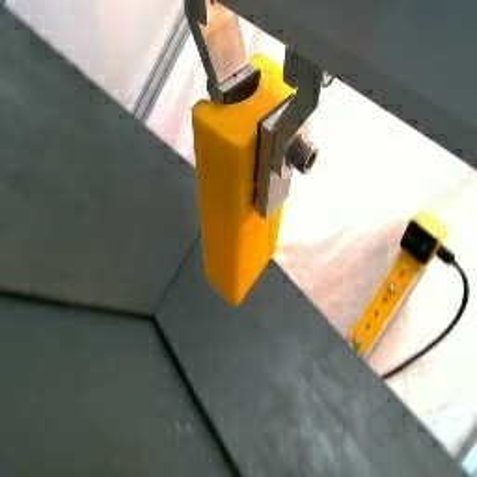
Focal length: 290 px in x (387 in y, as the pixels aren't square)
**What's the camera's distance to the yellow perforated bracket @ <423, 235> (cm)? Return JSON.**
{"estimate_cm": 40.3}

